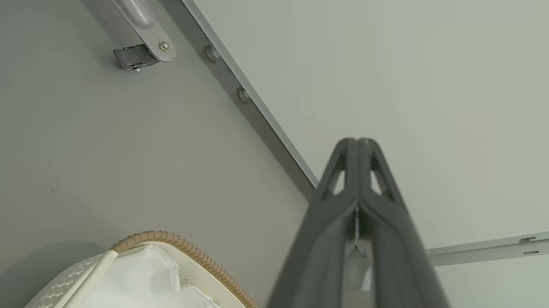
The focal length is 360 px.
1. Which is further into the scene, the surface at (460, 254) or the surface at (428, 114)? Tell me briefly.
The surface at (460, 254) is deeper.
2. In this picture, how far from the camera is the surface at (470, 17)? No need to be exact. Tell me briefly.
Somewhere near 19 inches.
3. What's the front-to-back distance from the surface at (28, 305) to the surface at (175, 63), relative to the camera? No need to be exact. Tell me briefly.
About 11 inches.
4. distance camera the surface at (495, 40)
No need to be exact. Tell me briefly.
The surface at (495, 40) sits about 19 inches away.
5. What's the distance to the surface at (470, 72) from the camera position? No need to be exact. Tell me briefly.
The surface at (470, 72) sits about 22 inches away.
